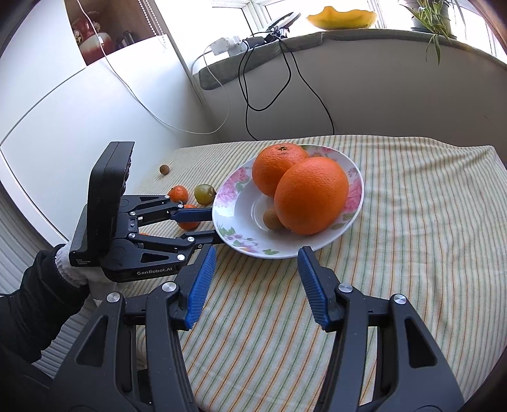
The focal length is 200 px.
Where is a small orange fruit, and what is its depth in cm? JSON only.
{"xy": [275, 159], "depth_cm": 21.3}
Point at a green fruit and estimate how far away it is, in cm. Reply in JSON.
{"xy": [205, 193], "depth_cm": 29.0}
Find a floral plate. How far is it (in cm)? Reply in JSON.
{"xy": [240, 205], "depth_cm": 25.2}
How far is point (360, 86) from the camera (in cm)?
36.3
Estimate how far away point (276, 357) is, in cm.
12.1
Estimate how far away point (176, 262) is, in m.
0.152
